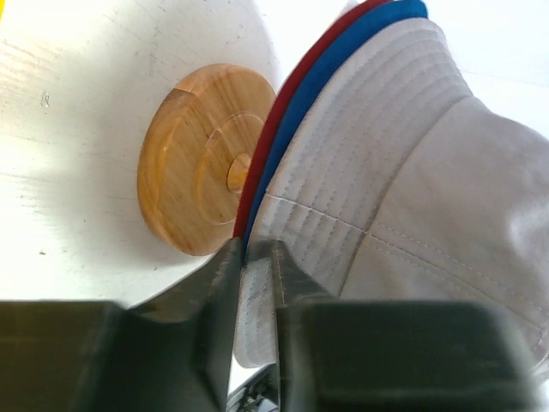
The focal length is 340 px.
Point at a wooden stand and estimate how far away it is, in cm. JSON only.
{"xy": [207, 124], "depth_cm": 22.7}
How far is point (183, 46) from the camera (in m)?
0.214
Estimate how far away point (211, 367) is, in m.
0.072
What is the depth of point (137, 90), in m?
0.197
